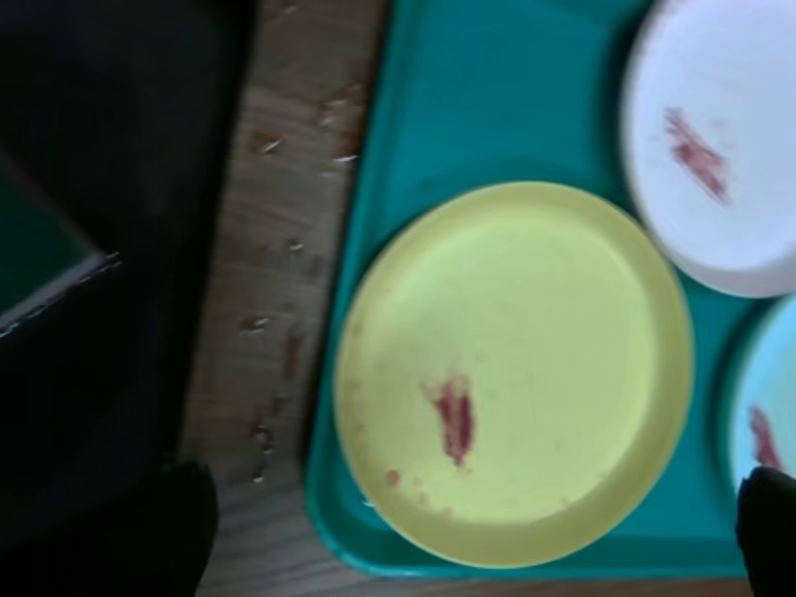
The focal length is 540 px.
**Seen in this image, does the gripper lie left or right of the dark green block at column 5, row 249?
[A] right [B] left**
[A] right

**Horizontally in the frame, is the hand to the right or left of the black tray at column 111, row 100?
[A] right [B] left**
[A] right

**To get the dark green block at column 5, row 249 to the black tray at column 111, row 100, which way does it have to go in the frame: down or up?
[A] up [B] down**
[A] up

